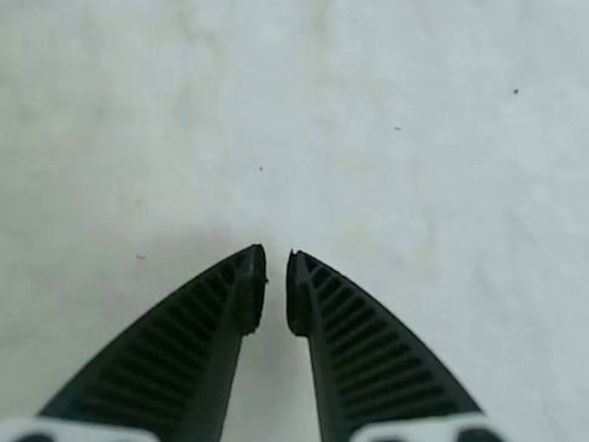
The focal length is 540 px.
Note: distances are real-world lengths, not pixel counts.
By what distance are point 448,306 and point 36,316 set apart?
0.121 meters

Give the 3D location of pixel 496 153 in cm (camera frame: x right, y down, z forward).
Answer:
(6.2, -2.1, 16.4)

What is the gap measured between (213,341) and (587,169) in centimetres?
12.4

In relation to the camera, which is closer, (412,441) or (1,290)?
(412,441)

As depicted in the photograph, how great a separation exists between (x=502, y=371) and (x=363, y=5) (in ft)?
0.389

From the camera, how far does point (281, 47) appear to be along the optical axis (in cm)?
16.9

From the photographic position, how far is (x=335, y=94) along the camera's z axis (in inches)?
6.57

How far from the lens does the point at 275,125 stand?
166mm

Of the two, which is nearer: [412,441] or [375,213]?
[412,441]

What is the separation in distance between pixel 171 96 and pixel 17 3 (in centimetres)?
5.8

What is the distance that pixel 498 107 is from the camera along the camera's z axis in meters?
0.166

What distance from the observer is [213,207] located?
6.44 inches

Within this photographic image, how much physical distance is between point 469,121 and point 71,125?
0.122 m

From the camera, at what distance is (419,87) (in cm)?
16.7

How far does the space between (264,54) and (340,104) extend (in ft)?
0.093

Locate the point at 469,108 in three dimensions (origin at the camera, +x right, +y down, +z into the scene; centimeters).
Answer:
(5.4, -3.5, 16.6)

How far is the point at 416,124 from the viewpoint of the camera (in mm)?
166

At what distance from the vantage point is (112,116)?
0.167m

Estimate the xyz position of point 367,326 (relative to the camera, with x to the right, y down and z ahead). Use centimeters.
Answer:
(1.5, 2.1, 10.9)

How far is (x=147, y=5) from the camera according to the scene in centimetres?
17.0
